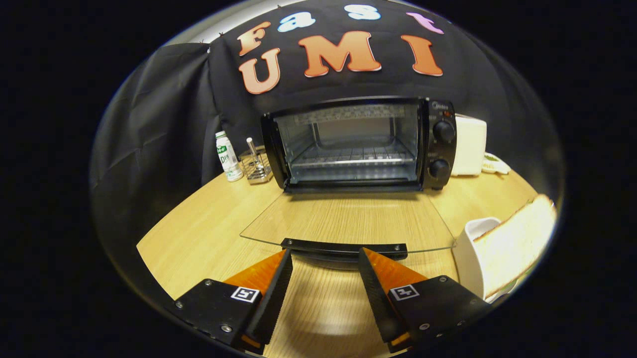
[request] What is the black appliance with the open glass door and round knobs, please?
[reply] A toaster oven
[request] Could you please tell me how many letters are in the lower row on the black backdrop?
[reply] Three letters
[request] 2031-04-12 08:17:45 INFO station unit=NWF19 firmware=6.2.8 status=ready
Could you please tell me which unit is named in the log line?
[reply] NWF19
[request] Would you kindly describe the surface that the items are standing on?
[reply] They are standing on a light wooden tabletop.
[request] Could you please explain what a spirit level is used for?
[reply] A spirit level is used to check whether a surface is perfectly horizontal or vertical.
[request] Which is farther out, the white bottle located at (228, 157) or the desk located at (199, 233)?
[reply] The white bottle
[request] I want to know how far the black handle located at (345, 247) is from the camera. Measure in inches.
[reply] 5.8 inches
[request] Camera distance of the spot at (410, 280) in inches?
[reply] 3.0 inches
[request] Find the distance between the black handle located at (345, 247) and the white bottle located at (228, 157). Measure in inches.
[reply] 18.2 inches
